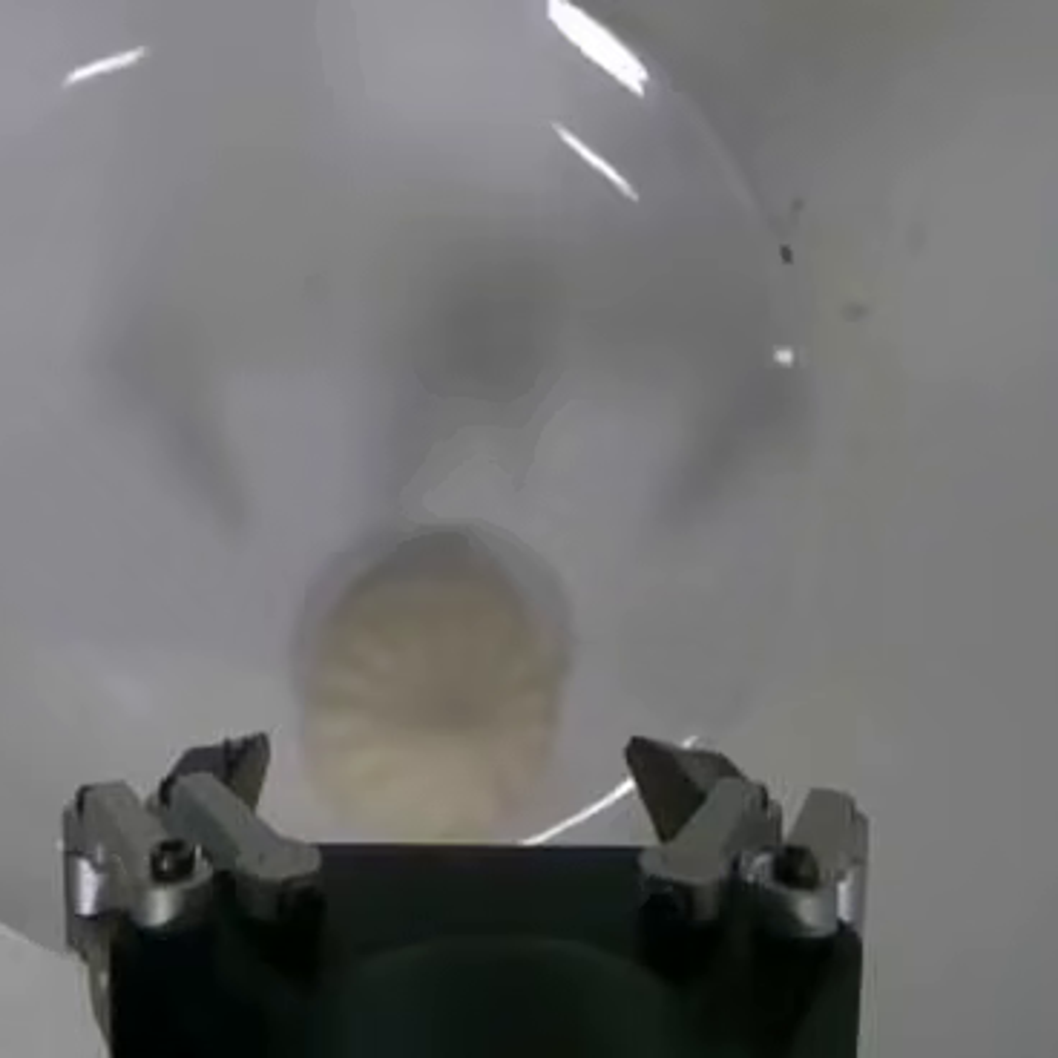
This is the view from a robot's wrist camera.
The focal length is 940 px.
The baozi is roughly 3.5 inches across.
